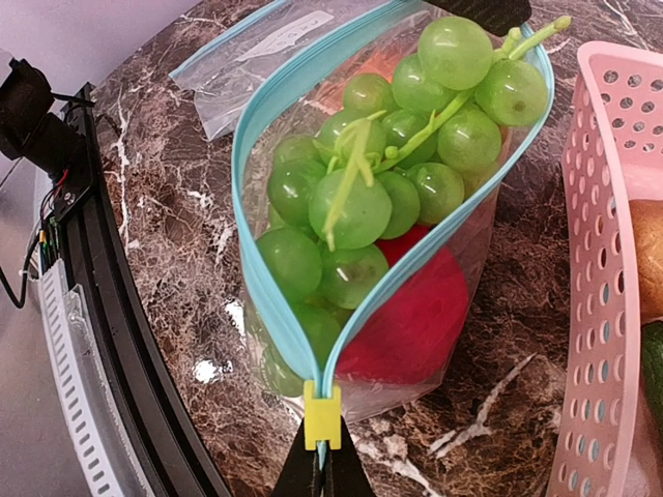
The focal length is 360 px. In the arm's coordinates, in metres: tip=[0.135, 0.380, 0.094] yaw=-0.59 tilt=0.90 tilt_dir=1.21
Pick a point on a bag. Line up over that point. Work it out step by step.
Bag: pixel (392, 349)
Going straight down, the gripper lands at: (368, 415)
Error right in the picture ≈ 0.020 m
Error up in the picture ≈ 0.023 m
Picture right, in the arm's axes = (cos(yaw), sin(yaw)) = (cos(-0.59), sin(-0.59)) = (0.831, -0.556)
Picture up, in the arm's axes = (-sin(yaw), cos(yaw)) = (0.556, 0.831)
Move = error right * picture right + error up * picture up = 0.020 * (0.831, -0.556) + 0.023 * (0.556, 0.831) = (0.029, 0.008) m
Target = tip + move = (0.135, 0.380) + (0.029, 0.008) = (0.164, 0.388) m
Distance to move = sqrt(0.029^2 + 0.008^2) = 0.030 m
Lined up already (within 0.02 m)? 0.030 >= 0.02, so no
